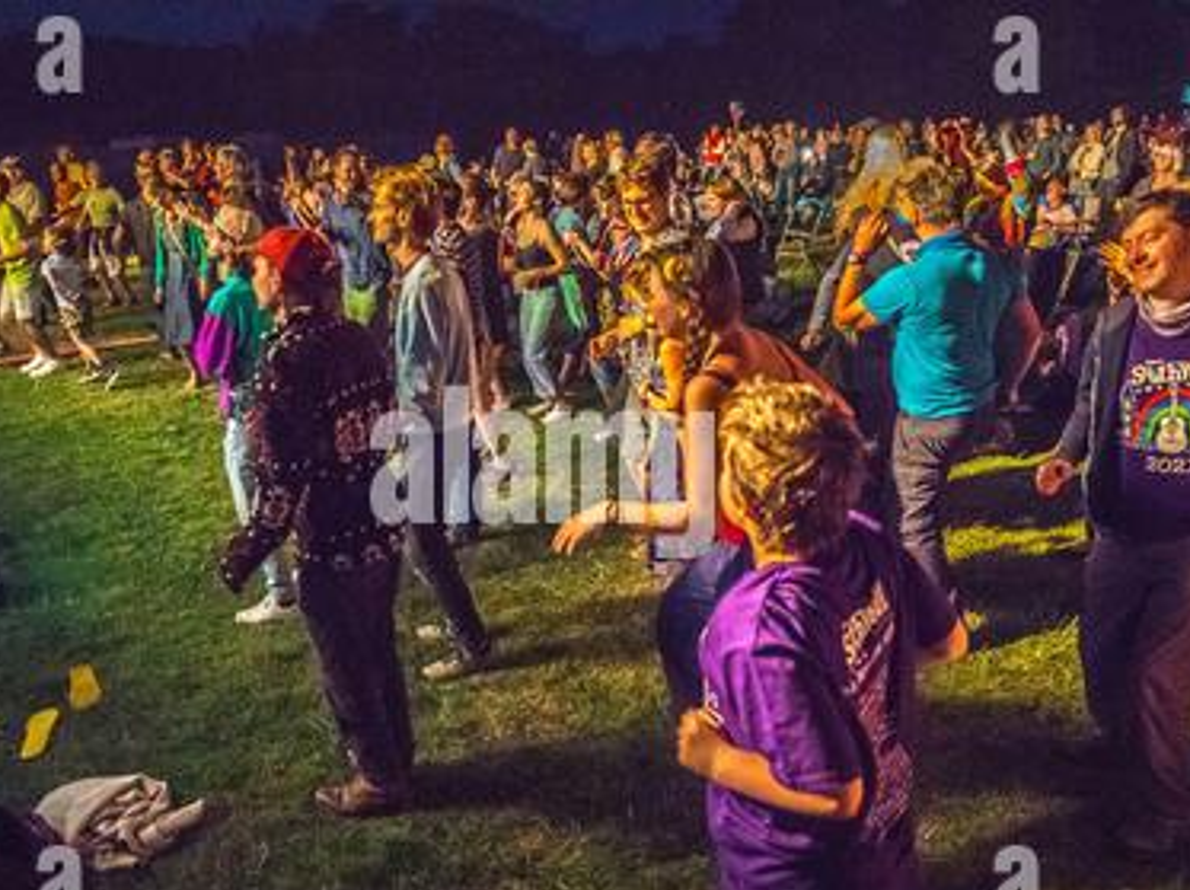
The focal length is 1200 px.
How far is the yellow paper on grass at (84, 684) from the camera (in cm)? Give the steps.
Endpoints: (84, 663), (84, 710)
Real size ≈ 22.8 cm
Size in the image = 710 - 663 = 47 px
Depth = focal length · real size / size in the image = 1200 · 22.8 / 47 = 582.1 cm
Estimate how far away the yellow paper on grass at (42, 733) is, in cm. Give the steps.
Endpoints: (49, 706), (28, 760)
Real size ≈ 26.5 cm
Size in the image = √((49 - 28)² + (760 - 706)²) = 58 px
Depth = focal length · real size / size in the image = 1200 · 26.5 / 58 = 548.3 cm
